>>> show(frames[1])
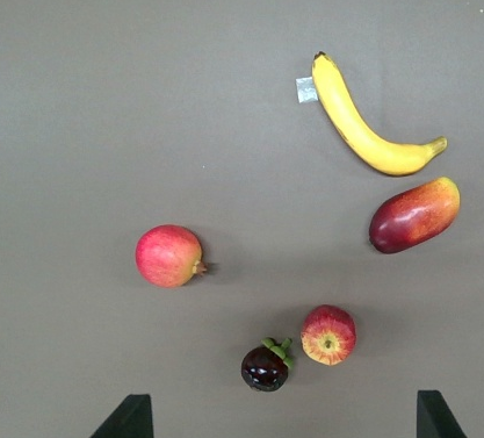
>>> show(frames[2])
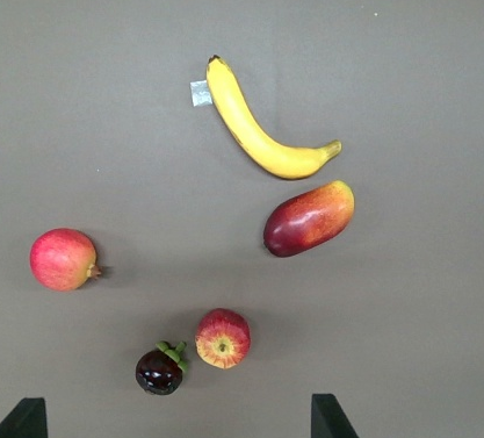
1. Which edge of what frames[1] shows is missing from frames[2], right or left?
left
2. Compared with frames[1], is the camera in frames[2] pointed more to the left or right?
right
